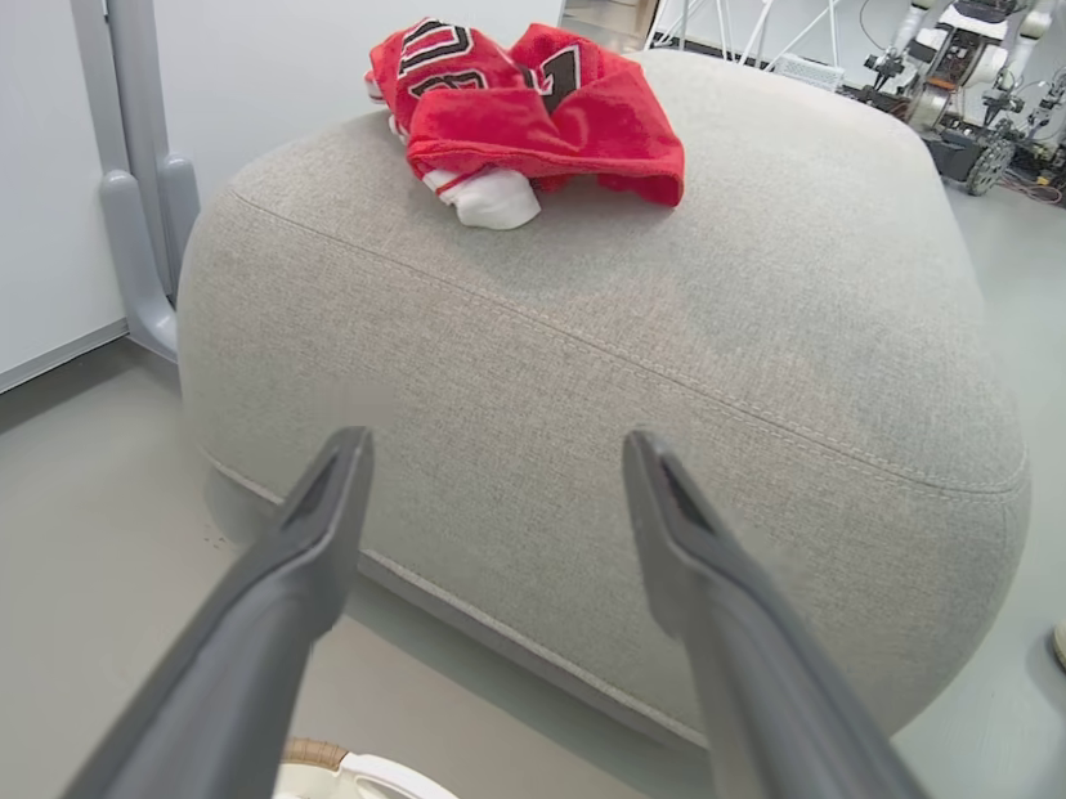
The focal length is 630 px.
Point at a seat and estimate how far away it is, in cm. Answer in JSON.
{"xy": [618, 335], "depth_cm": 34.7}
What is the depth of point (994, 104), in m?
2.236
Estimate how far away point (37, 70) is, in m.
0.524
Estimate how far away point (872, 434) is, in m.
0.313
